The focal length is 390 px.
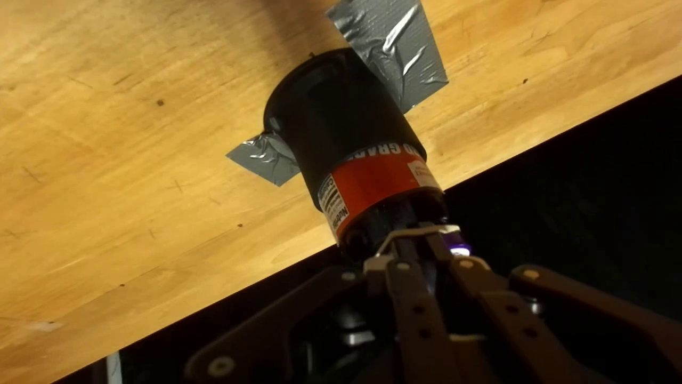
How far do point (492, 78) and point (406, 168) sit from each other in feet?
0.545

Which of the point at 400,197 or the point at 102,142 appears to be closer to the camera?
the point at 400,197

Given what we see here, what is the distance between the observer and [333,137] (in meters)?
0.231

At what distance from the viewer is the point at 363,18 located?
0.748 feet

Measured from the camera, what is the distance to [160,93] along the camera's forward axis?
219 mm

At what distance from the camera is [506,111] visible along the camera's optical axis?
0.390m

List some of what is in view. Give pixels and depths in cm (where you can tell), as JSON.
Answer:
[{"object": "elastic", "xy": [421, 231]}, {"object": "bottle", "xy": [378, 181], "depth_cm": 21.4}]

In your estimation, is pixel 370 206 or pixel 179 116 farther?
pixel 179 116

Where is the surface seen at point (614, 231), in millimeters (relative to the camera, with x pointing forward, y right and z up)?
(811, 565, -77)

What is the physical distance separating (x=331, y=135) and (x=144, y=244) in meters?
0.218

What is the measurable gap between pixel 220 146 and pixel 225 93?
49mm

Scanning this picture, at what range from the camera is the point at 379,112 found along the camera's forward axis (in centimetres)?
24.2

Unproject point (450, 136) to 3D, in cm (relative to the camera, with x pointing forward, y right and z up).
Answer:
(39.0, 10.8, 5.7)

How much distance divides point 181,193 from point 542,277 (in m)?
0.266

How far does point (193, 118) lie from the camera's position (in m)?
0.244

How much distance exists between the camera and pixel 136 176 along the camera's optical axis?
0.269m

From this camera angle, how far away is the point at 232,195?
333 millimetres
